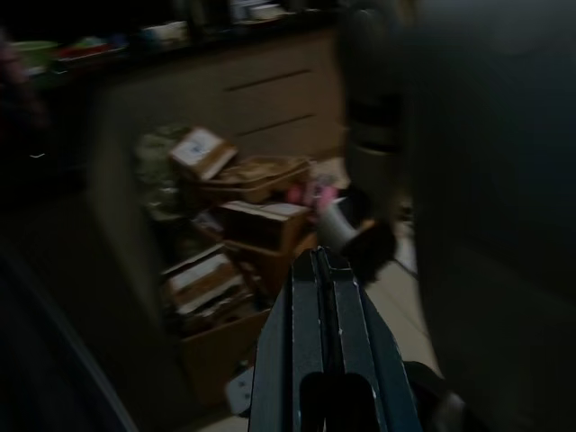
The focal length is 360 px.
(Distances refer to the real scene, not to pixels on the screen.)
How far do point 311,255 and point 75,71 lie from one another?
3.379 feet

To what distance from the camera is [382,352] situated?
7.2 cm

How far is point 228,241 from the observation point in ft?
2.951

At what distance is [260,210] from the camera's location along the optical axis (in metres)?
0.868

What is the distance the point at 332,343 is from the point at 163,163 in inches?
37.11

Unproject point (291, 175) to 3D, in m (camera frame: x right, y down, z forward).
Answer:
(0.006, -0.107, 0.915)

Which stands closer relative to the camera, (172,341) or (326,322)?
(326,322)

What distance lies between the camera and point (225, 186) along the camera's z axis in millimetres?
897

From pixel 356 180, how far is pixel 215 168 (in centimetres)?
59.8

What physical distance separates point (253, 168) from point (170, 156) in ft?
0.704

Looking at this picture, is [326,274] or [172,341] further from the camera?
[172,341]

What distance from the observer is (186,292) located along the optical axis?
0.813 m

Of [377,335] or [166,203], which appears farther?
[166,203]

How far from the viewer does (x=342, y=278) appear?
0.296 feet

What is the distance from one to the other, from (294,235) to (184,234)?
33.3cm

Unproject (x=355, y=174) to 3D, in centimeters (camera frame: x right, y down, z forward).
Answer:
(7.0, -4.6, 38.0)

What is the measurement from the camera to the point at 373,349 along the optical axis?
7.2 centimetres

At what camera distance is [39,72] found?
88.8cm

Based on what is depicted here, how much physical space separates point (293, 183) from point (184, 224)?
1.064 ft

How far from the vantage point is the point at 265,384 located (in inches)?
2.70

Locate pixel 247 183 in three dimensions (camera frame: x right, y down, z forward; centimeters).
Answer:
(-10.2, -8.5, 89.6)
